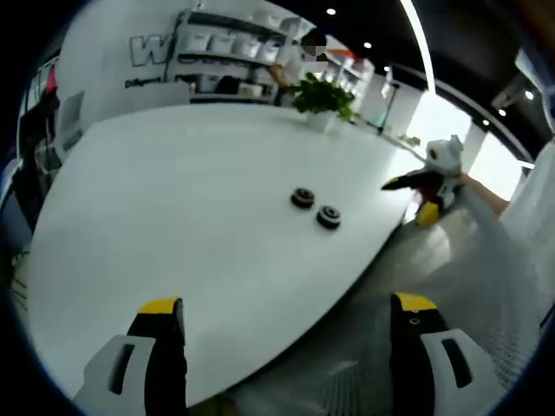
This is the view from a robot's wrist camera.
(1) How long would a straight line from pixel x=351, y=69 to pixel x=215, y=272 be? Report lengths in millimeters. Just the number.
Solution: 4240
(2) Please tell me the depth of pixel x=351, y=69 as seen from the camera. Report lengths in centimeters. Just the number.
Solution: 277.0
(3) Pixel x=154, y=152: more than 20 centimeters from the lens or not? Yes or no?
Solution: Yes
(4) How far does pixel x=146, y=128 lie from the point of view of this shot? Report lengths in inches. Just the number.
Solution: 18.7
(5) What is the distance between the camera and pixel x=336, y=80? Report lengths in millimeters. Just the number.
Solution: 2866
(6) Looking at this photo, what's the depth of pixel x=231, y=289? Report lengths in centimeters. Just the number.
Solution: 17.8
